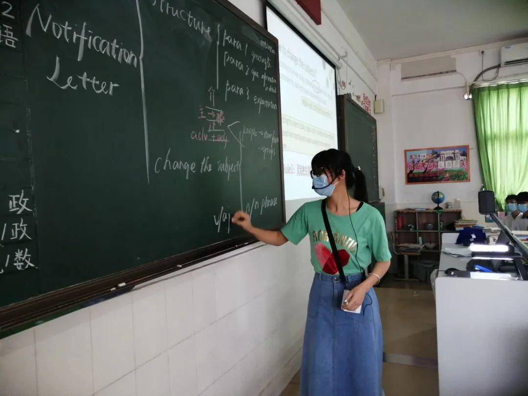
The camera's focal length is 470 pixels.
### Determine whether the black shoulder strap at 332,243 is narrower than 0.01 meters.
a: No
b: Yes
a: No

